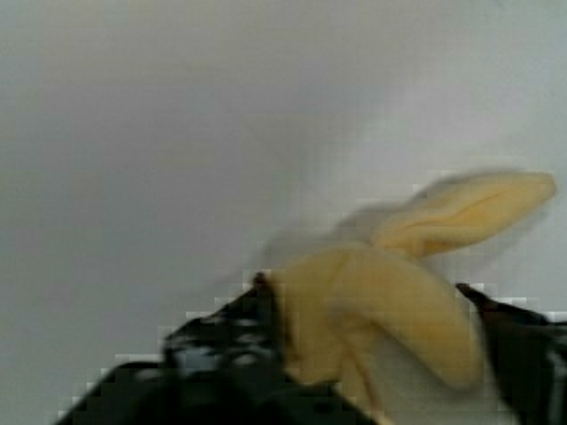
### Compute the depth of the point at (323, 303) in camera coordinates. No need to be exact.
16 cm

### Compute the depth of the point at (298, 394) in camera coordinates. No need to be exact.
9 cm

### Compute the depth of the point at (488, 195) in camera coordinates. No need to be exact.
16 cm

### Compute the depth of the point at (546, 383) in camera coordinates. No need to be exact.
13 cm

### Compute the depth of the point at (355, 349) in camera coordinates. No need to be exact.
16 cm

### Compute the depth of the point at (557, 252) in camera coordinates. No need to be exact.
17 cm

